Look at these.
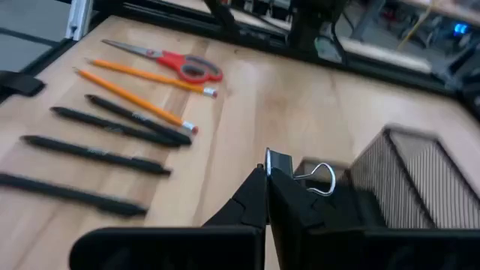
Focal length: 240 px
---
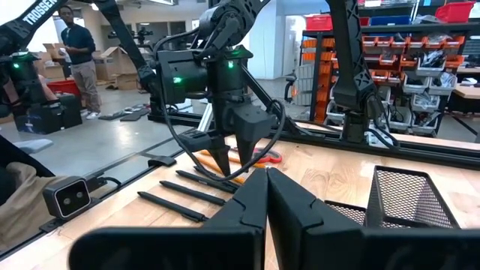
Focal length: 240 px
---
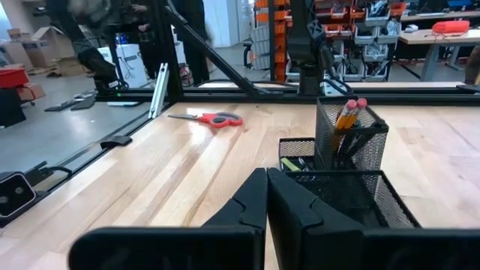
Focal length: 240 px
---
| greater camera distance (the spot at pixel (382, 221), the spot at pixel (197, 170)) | spot at pixel (197, 170) |
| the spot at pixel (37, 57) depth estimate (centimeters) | 415 |
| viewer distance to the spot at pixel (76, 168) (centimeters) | 41 |
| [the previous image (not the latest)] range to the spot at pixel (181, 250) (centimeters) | 3 |
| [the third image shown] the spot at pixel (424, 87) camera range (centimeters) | 58 |
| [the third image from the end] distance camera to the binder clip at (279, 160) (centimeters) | 11 |
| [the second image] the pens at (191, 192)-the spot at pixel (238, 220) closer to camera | spot at pixel (238, 220) |
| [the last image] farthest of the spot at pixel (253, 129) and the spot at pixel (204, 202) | spot at pixel (253, 129) |
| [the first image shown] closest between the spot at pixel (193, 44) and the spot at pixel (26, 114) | spot at pixel (26, 114) |
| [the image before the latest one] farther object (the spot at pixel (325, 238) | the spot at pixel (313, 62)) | spot at pixel (313, 62) |
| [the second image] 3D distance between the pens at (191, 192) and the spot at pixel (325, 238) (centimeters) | 38 |
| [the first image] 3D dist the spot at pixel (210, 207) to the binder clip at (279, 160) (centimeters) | 14 |
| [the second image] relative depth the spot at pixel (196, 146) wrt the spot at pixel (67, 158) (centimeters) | -205 |
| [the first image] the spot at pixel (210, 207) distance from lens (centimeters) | 23 |
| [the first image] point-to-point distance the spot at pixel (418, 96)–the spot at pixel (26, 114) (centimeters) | 63 |
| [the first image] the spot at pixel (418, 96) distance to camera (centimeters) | 49 |
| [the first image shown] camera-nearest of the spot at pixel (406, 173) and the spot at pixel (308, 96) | spot at pixel (406, 173) |
